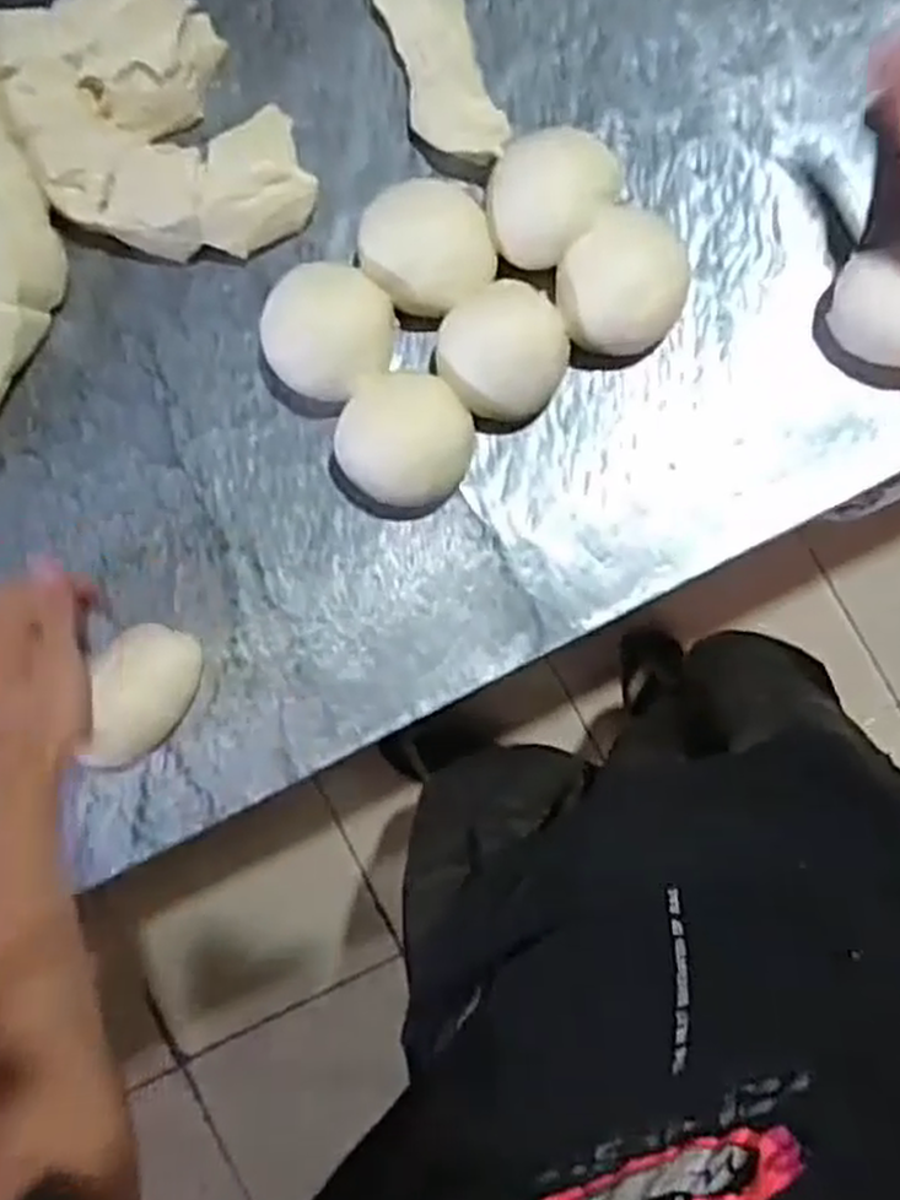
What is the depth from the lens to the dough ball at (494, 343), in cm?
54.1
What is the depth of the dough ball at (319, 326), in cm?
55.7
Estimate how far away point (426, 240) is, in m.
0.534
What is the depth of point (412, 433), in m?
0.524
